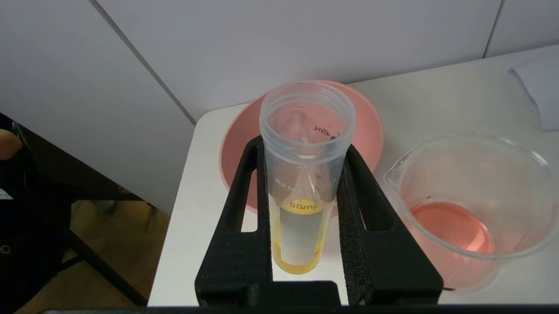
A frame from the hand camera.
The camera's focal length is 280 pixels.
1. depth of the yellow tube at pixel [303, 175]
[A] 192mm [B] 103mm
B
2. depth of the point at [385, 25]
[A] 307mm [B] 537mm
A
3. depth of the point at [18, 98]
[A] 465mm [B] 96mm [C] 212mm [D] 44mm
A
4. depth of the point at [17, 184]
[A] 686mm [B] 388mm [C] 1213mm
A
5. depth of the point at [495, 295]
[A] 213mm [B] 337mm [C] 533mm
A
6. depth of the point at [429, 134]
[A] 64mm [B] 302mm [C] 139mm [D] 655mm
B
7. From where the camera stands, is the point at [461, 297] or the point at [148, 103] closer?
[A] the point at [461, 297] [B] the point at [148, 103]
A
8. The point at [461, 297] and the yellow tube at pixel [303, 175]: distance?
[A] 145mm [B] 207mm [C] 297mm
B
